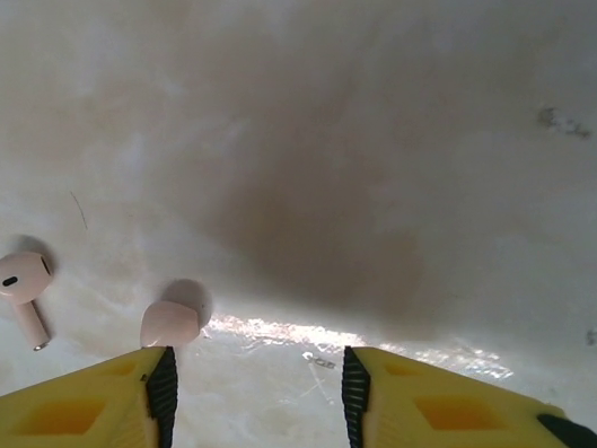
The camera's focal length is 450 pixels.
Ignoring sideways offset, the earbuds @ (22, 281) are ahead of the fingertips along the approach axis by 4.2 cm.
